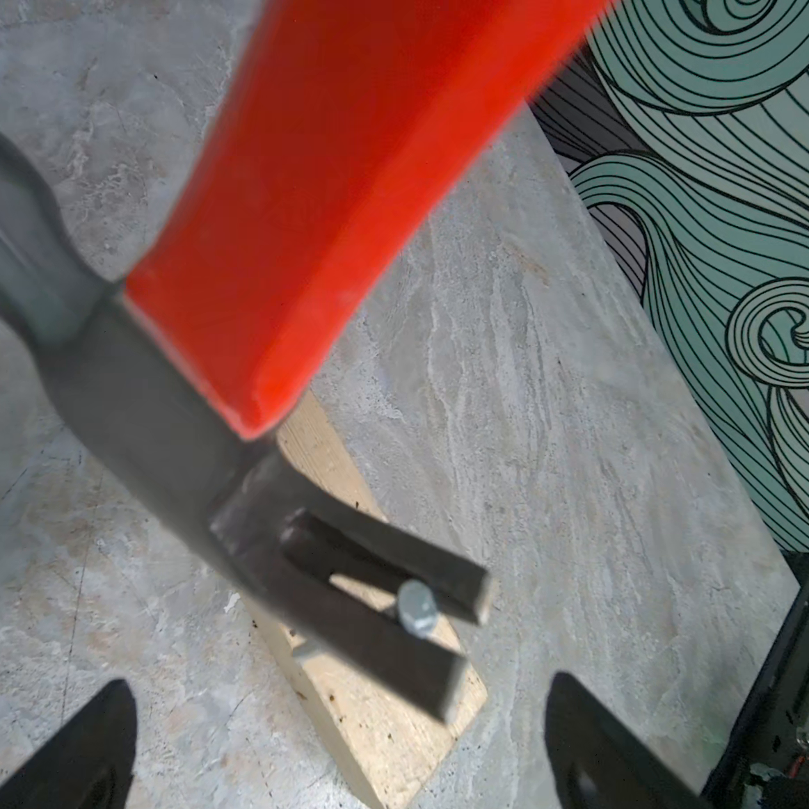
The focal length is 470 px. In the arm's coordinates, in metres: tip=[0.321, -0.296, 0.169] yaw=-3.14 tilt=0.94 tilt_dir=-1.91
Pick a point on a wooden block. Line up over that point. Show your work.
Wooden block: pixel (387, 743)
Where the gripper would land: (203, 659)
Gap right in the picture ≈ 0.082 m
Gap up in the picture ≈ -0.033 m
Picture right, in the arm's axes = (cos(yaw), sin(yaw)) = (cos(-3.14), sin(-3.14)) = (-1.000, -0.002)
Picture up, in the arm's axes = (-sin(yaw), cos(yaw)) = (0.002, -1.000)
Move = gap right * picture right + gap up * picture up = 0.082 * (-1.000, -0.002) + (-0.033) * (0.002, -1.000) = (-0.082, 0.033) m
New position = tip + move = (0.321, -0.296) + (-0.082, 0.033) = (0.239, -0.263) m
Distance to move = sqrt((-0.082)^2 + 0.033^2) = 0.088 m
Lined up before moving (within 0.02 m)? 0.088 >= 0.02, so no
